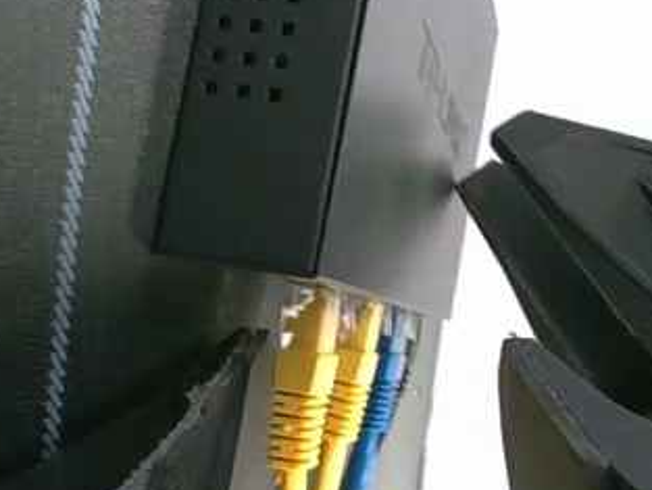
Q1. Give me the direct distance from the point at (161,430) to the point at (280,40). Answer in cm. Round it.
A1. 6

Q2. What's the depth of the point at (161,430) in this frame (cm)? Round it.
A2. 10

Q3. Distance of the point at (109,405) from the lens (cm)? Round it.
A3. 12

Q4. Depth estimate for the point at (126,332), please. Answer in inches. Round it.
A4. 5

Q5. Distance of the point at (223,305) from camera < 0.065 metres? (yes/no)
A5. no

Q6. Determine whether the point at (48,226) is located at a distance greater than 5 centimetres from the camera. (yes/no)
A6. yes

